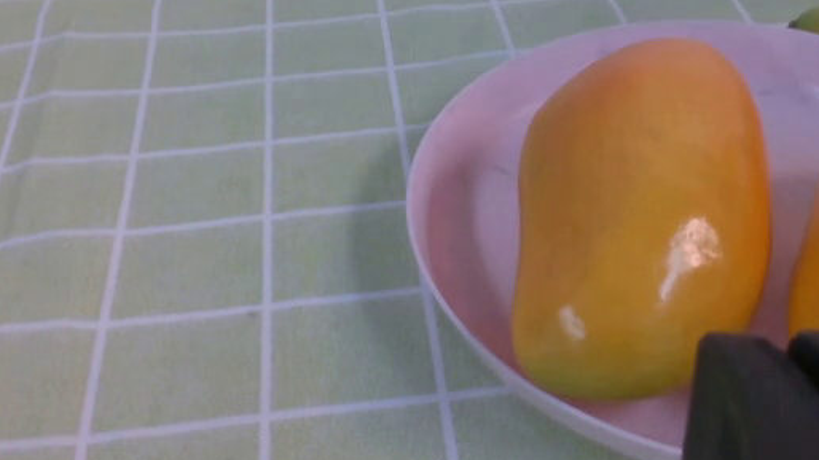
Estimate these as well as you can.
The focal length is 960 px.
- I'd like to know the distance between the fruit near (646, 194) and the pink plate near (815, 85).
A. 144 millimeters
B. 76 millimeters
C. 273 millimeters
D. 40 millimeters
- A
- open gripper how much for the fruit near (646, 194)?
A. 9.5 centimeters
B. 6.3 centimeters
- B
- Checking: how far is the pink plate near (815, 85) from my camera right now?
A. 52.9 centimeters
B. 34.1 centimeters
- B
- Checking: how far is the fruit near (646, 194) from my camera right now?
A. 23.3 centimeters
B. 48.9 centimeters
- A
